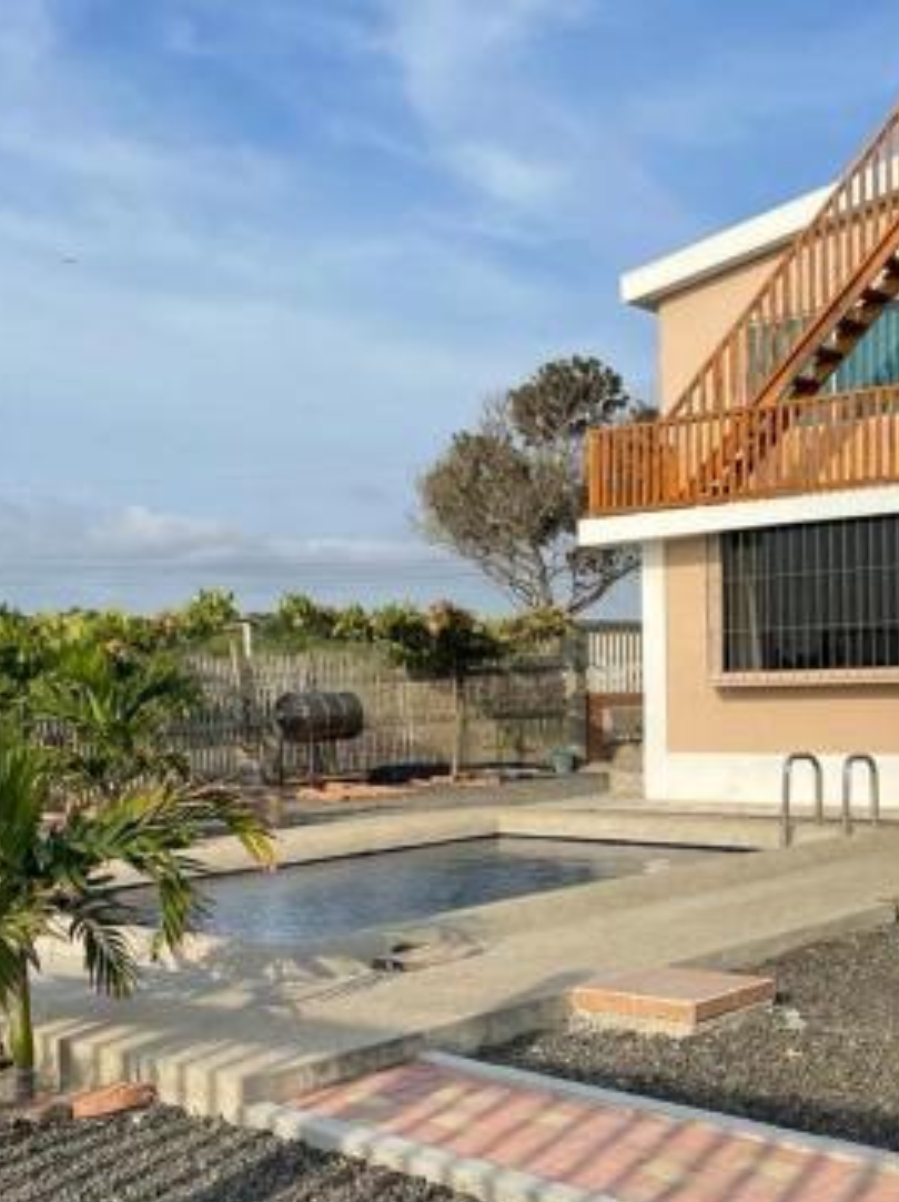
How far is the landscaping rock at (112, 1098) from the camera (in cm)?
563.3
